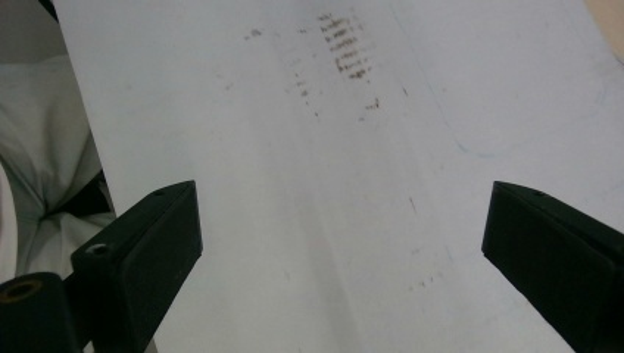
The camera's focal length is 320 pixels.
- Tell me how far into the scene the spot at pixel 74,193 sits, measured from the camera.
[A] 0.779 metres
[B] 0.273 metres
[C] 0.461 metres
- [C] 0.461 metres
- I want to know how far the spot at pixel 345,43 is from the sheet @ 331,183.
[A] 0.136 metres
[B] 0.265 metres
- [A] 0.136 metres
- The spot at pixel 193,65 and the spot at pixel 74,193: distance?
[A] 0.575 metres
[B] 0.177 metres
[C] 0.319 metres
[D] 1.037 metres
- [C] 0.319 metres
- What is the distance between the camera and the sheet @ 331,183?
[A] 0.136 metres
[B] 0.065 metres
[C] 0.282 metres
[D] 0.589 metres
- [C] 0.282 metres
